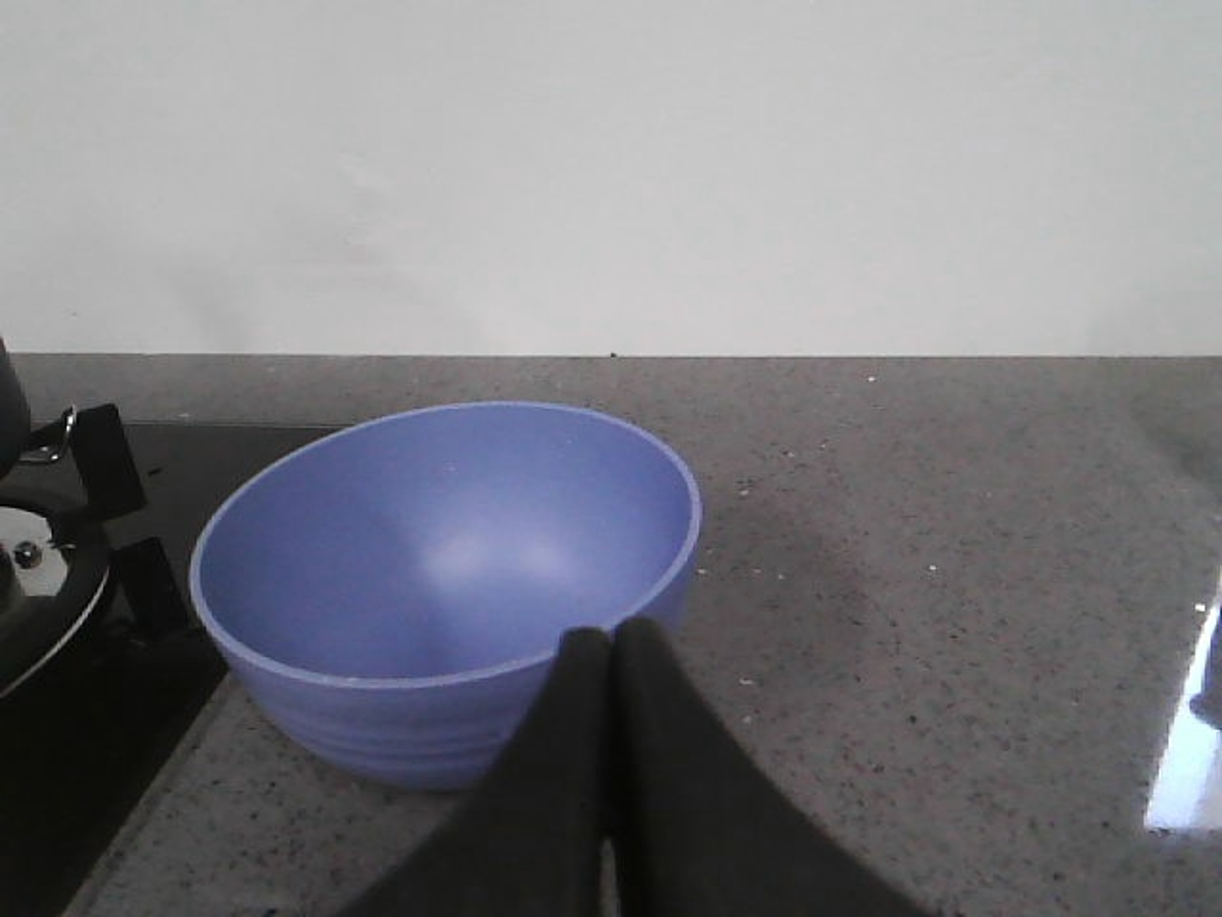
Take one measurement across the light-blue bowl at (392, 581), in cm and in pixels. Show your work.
Physical span ≈ 14.8 cm
Opposite edges: (262, 707), (627, 423)
Span in pixels = √((627 − 262)² + (707 − 423)²) = 462 px
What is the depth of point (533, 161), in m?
0.52
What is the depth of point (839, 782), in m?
0.28
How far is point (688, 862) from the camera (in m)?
0.07
